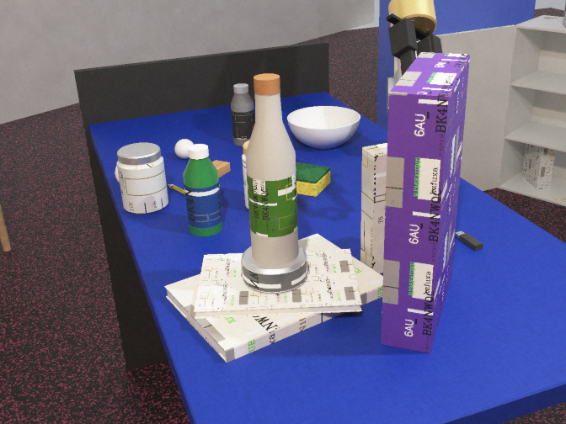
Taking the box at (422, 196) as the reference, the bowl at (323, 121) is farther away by 76 cm.
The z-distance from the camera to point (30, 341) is 203 cm.
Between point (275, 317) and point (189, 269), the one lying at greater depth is point (189, 269).
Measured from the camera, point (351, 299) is 83 cm away.
